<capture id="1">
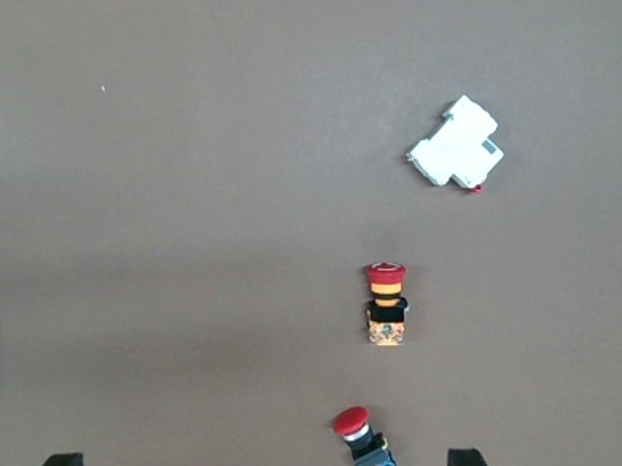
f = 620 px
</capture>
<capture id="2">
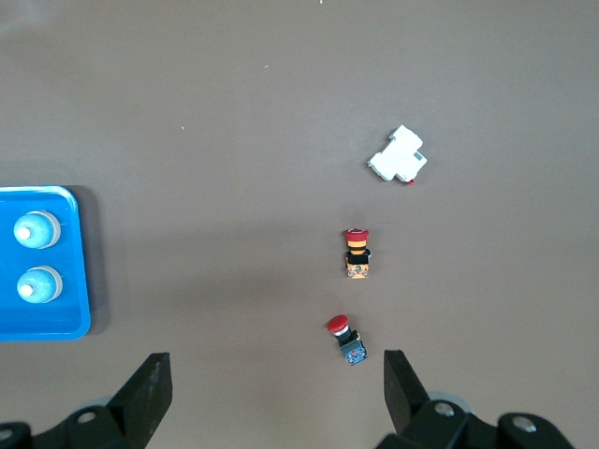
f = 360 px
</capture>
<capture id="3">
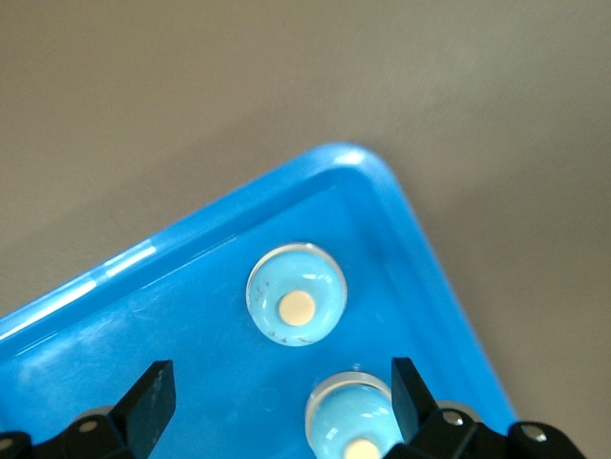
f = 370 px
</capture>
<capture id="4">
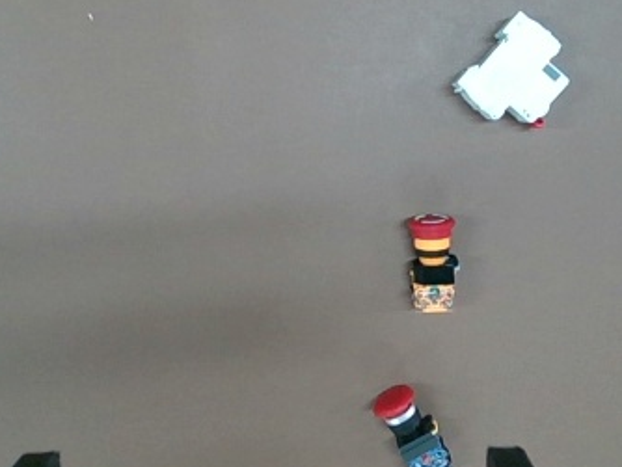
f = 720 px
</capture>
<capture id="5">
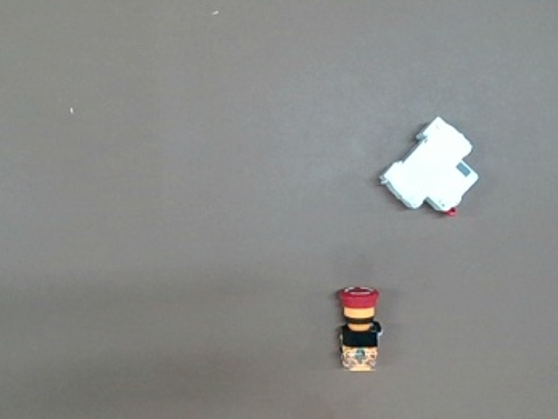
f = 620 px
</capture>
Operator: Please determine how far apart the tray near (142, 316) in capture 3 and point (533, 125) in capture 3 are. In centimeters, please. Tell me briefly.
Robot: Around 29.5 centimeters, point to point.
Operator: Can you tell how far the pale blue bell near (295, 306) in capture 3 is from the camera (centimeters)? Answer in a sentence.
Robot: It's about 20.9 centimeters away.
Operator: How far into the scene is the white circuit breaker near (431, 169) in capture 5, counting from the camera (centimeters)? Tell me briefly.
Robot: 57.6 centimeters.
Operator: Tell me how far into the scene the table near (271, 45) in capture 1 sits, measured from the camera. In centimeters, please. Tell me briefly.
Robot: Approximately 60.0 centimeters.
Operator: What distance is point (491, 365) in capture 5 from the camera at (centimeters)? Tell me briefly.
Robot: Depth: 61.2 centimeters.
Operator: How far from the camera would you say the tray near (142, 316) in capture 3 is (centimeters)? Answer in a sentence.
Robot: I'd say 24.8 centimeters.
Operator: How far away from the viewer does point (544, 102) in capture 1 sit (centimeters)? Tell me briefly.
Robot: Approximately 60.2 centimeters.
